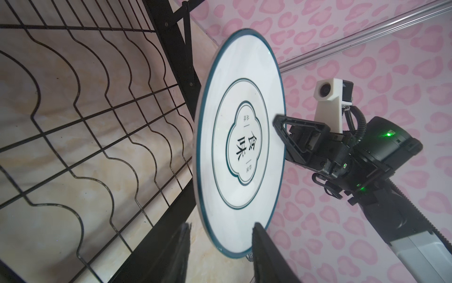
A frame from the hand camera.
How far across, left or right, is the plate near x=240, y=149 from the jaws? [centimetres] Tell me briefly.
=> 2 centimetres to the right, more or less.
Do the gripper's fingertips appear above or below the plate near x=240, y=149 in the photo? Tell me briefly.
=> In the photo, the gripper's fingertips are below the plate near x=240, y=149.
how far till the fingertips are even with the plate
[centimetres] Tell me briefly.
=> 8 centimetres or so.
